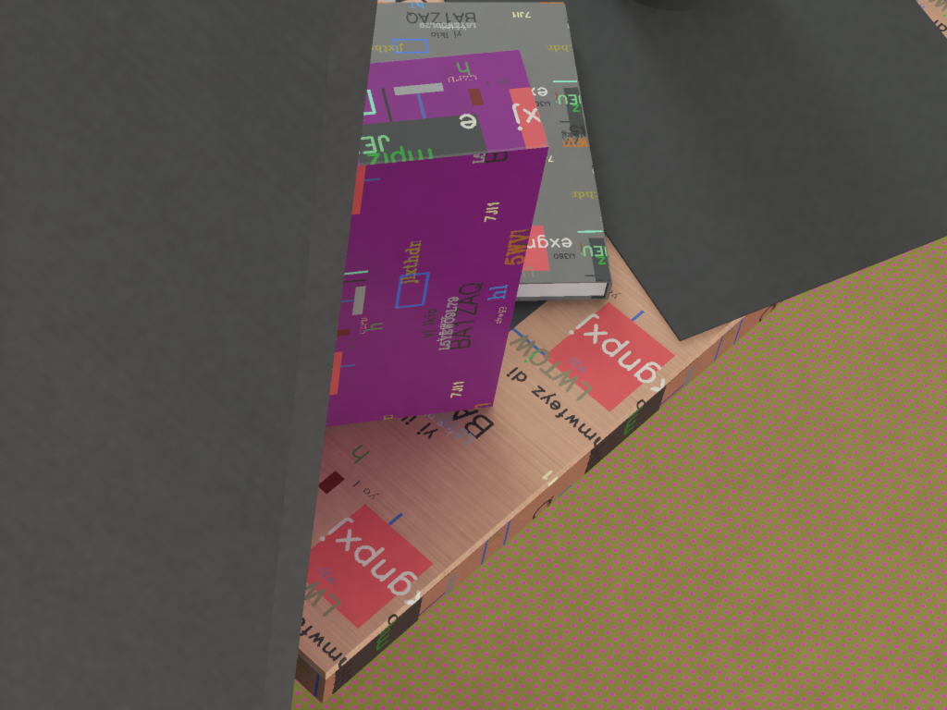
the spot at (436,267) depth value: 1.20 meters
the spot at (782,195) minus the spot at (424,137) depth: 0.28 meters
the spot at (305,528) depth (from camera): 1.03 meters
point-to-point distance the spot at (436,267)–the spot at (556,295): 0.17 meters
the spot at (496,605) depth estimate: 2.30 meters
the spot at (475,388) z-depth: 1.29 meters
the spot at (556,295) z-depth: 1.35 meters
